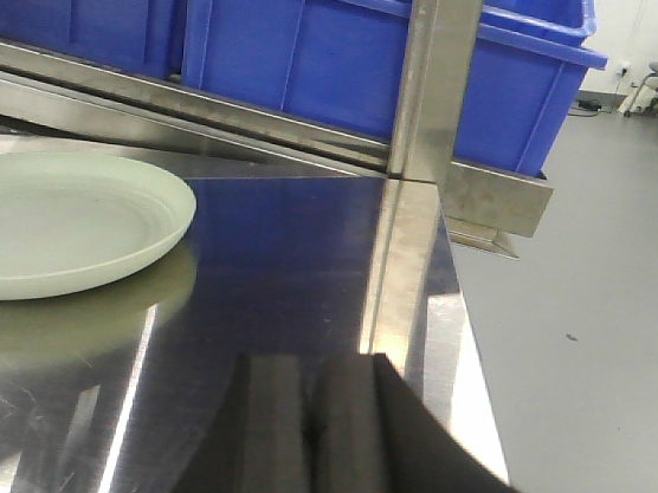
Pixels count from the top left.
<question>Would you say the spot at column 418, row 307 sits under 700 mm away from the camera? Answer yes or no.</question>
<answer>yes</answer>
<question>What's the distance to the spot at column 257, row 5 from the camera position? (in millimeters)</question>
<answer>640 mm</answer>
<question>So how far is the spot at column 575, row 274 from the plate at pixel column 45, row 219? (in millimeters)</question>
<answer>2084 mm</answer>
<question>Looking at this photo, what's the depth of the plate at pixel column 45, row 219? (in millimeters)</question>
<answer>450 mm</answer>
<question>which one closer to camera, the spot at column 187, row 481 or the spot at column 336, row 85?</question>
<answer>the spot at column 187, row 481</answer>
